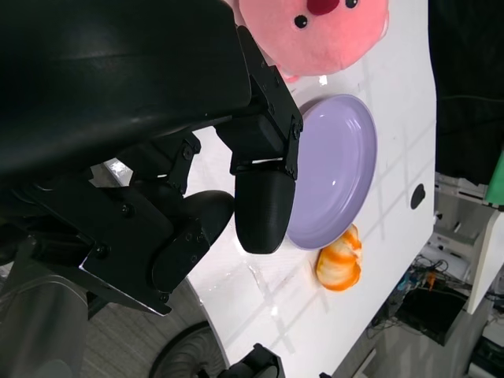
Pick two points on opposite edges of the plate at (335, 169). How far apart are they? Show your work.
Physical size ≈ 20.7 cm
Edges: (324, 246), (345, 94)
Apparent size = √((345 − 324)² + (246 − 94)²) = 153 px
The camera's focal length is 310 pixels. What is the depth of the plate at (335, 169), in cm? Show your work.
Distance = focal length × physical size ÷ apparent size = 310 × 20.7 ÷ 153 = 41.9 cm
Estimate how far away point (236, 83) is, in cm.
8.5
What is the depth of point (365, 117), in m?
0.43
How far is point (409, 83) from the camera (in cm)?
50.8
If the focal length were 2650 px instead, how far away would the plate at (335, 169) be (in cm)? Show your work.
Distance = focal length × physical size ÷ apparent size = 2650 × 20.7 ÷ 153 = 358.5 cm
